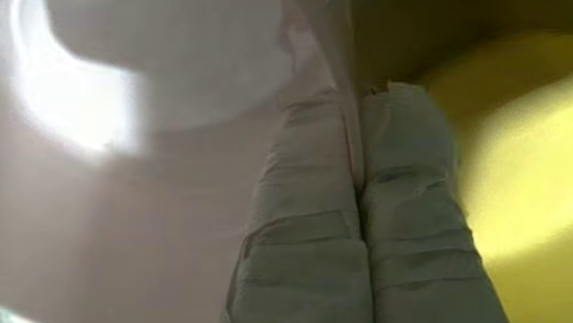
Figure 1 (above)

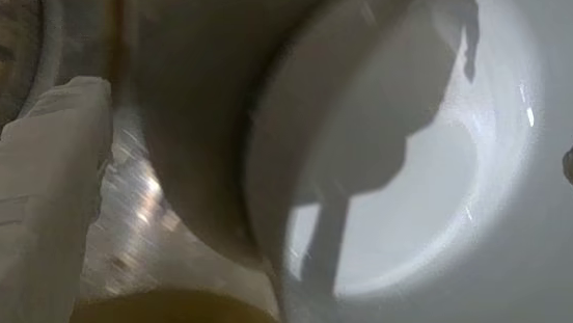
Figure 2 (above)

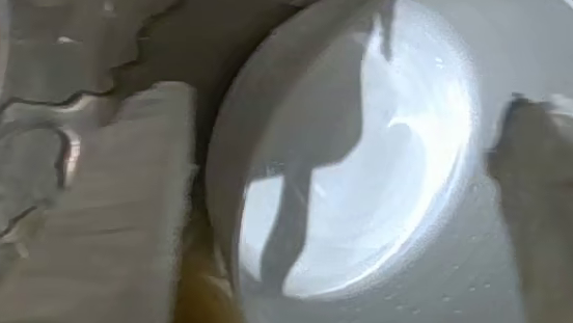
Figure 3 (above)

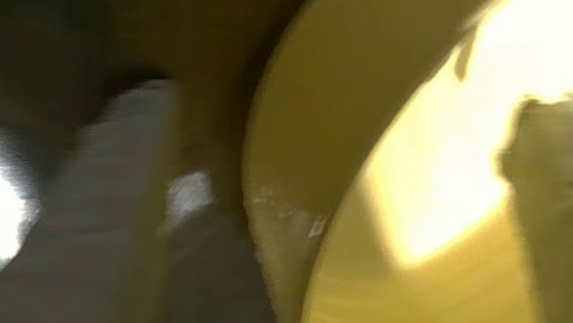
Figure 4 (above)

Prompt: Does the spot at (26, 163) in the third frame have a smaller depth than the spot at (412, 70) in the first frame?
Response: Yes

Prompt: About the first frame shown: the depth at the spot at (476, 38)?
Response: 0.205 m

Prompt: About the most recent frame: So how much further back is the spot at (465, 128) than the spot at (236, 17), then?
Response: 0.036 m

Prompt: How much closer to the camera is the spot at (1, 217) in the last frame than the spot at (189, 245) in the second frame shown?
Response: 0.055 m

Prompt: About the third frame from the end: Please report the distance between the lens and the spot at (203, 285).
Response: 0.184 m

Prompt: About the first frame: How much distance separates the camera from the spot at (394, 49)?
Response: 0.203 m

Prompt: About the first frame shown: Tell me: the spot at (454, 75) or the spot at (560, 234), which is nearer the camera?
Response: The spot at (454, 75)

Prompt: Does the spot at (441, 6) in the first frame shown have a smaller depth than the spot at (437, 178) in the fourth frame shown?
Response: No

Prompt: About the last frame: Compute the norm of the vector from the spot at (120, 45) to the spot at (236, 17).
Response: 0.023 m

